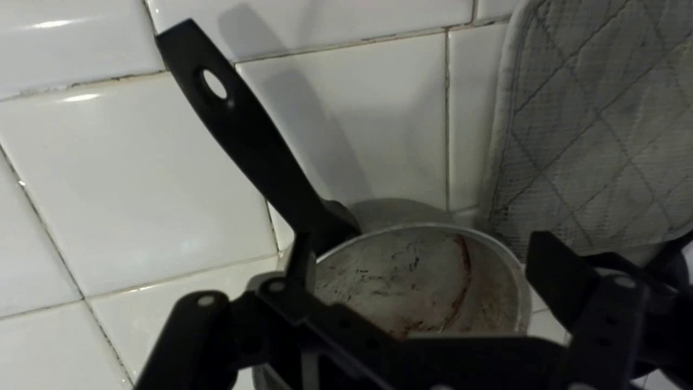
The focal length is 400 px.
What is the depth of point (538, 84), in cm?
22.0
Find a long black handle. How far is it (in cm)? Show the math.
Pixel: (234, 117)
Edges: (166, 31), (337, 244)
Apparent span = sqrt((337 - 166)^2 + (244 - 31)^2) = 273 px
Physical span ≈ 11.1 cm
Distance = focal length * physical span / apparent span = 400 * 11.1 / 273 = 16.3 cm
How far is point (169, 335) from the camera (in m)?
0.095
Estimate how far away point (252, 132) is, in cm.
15.4
